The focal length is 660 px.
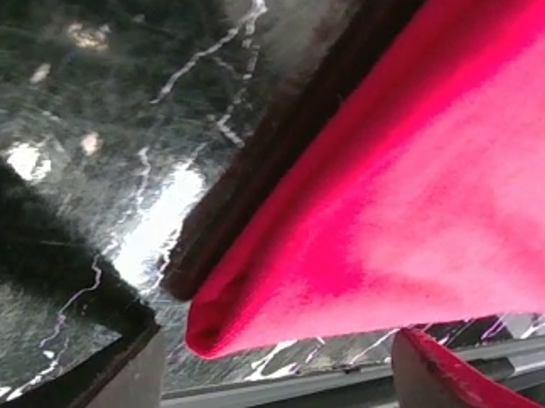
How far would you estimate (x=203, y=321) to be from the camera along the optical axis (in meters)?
0.140

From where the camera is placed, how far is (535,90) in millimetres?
128

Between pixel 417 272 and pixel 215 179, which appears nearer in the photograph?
pixel 215 179

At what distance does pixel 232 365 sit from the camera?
0.185 meters

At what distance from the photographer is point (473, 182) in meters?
0.146

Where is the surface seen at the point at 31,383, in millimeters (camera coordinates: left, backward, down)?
(52, -140, 39)

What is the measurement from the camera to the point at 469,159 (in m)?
0.137

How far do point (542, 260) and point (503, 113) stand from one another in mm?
93

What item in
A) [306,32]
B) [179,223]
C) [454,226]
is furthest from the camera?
[454,226]

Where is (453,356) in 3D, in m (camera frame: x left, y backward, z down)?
(-0.034, -0.120, 0.028)

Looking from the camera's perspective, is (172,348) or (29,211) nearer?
(29,211)

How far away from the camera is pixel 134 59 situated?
0.090m

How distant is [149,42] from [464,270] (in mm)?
121

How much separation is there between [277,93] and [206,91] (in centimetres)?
1.3

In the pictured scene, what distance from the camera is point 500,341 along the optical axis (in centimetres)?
34.5

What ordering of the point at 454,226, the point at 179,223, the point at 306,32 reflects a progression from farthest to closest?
the point at 454,226 > the point at 179,223 > the point at 306,32

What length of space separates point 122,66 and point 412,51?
0.153ft

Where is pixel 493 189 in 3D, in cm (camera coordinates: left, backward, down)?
(-5.2, -15.4, -0.3)

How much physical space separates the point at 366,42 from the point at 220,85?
0.027 meters

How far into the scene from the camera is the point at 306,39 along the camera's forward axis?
10.2 centimetres

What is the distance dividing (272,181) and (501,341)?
26.5cm

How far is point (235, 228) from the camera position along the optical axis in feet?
0.438

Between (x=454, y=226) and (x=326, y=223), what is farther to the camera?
(x=454, y=226)
